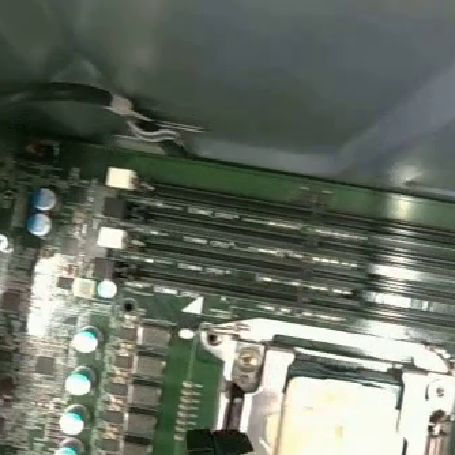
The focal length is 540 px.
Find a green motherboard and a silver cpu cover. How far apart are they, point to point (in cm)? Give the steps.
Green motherboard: pixel (78, 267), depth: about 19.6 cm
Silver cpu cover: pixel (341, 410), depth: about 18.8 cm
Gap across the image: about 10.5 cm
Depth gap = 19.6 - 18.8 = 0.8 cm
Straight-line distance = sqrt(gap across the image^2 + depth gap^2) = sqrt(10.5^2 + 0.8^2) = 10.5 cm
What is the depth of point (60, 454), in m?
0.187
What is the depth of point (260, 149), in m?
0.188
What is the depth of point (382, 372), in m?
0.192
